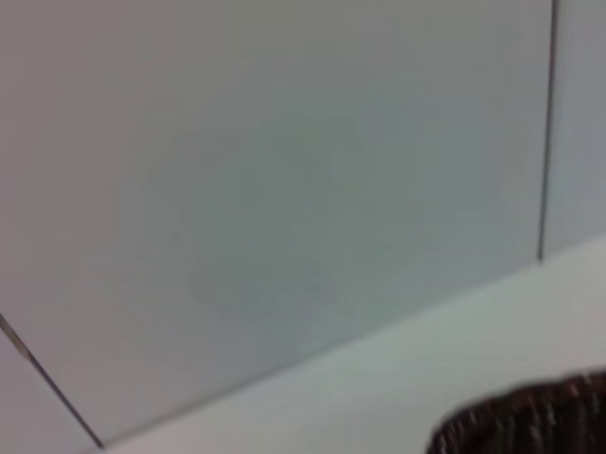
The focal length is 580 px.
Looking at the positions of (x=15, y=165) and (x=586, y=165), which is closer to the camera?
(x=15, y=165)

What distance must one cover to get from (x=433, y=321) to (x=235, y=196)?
0.226 meters

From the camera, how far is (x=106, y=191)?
0.339 meters

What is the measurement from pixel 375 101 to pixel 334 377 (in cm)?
23.1

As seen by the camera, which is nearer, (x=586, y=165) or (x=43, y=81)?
(x=43, y=81)

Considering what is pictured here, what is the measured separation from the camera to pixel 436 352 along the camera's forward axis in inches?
18.62

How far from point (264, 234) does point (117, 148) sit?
118mm

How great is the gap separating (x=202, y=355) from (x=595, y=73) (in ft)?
1.184

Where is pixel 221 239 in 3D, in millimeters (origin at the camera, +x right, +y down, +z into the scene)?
(-51, 7, 389)

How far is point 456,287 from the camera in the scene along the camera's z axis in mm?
511

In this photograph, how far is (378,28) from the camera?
34.0cm

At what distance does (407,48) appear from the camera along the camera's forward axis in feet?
1.164

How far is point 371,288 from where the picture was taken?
0.473 m

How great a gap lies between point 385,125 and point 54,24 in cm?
20.5

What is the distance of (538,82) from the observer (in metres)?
0.411

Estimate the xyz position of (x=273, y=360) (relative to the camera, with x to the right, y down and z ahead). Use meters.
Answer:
(-0.020, 0.110, 0.480)

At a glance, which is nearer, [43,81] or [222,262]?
[43,81]

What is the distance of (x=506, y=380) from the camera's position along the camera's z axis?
0.441m

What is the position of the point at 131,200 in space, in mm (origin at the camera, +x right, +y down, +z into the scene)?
(-99, -17, 348)

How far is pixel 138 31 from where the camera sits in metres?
0.295

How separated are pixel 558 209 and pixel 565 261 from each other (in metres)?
0.051
